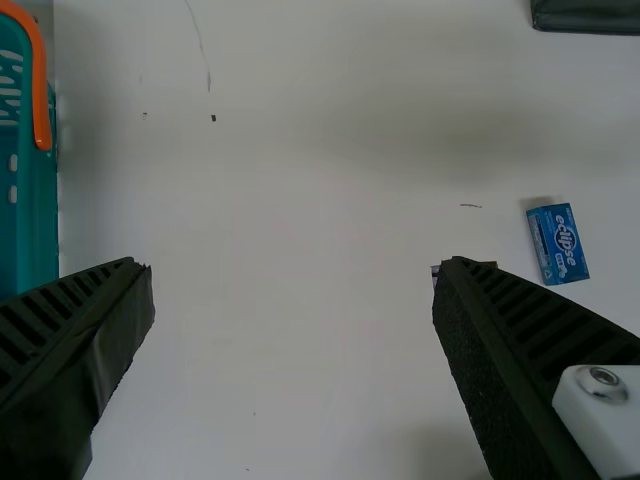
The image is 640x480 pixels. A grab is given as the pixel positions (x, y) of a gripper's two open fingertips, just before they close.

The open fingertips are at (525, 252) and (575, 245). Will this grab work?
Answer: Yes

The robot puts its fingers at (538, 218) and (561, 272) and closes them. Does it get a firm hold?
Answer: No

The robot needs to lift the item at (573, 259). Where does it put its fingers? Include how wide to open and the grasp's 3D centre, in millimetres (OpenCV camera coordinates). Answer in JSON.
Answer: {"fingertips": [[549, 200], [565, 289]], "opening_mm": 90, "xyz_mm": [238, 10, 388]}

